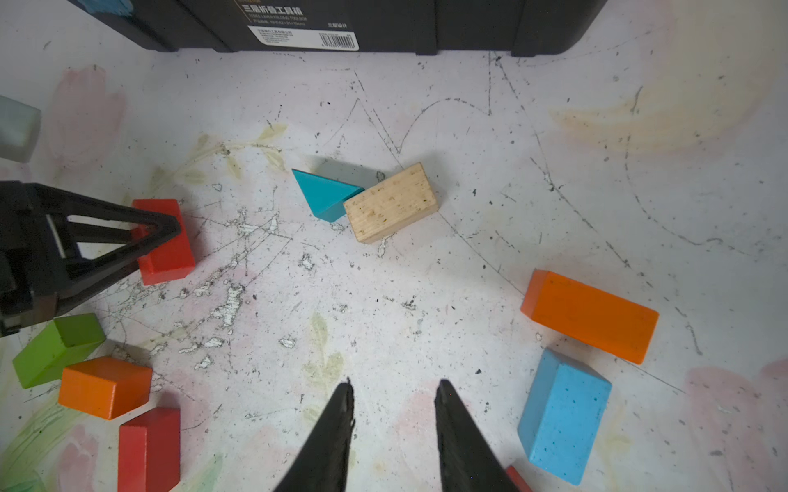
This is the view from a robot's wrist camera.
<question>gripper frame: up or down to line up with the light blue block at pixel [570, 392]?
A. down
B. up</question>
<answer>A.</answer>
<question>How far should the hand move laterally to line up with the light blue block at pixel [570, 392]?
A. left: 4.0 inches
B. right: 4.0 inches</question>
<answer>B.</answer>
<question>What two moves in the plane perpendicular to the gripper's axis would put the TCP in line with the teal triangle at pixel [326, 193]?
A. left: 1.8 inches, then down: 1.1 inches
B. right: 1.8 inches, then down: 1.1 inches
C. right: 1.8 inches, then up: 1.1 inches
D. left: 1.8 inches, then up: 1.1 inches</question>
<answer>D.</answer>
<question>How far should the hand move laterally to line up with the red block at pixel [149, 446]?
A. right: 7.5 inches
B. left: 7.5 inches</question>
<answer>B.</answer>
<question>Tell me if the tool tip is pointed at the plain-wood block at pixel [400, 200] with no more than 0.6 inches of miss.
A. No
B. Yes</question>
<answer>A.</answer>
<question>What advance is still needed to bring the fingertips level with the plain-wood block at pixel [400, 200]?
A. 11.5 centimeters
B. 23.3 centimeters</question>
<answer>A.</answer>
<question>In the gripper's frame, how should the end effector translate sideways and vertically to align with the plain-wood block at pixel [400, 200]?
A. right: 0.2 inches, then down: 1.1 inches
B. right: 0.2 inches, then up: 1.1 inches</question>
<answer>B.</answer>
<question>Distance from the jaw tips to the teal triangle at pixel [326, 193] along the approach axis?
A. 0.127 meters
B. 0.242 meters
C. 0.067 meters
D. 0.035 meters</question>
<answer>A.</answer>
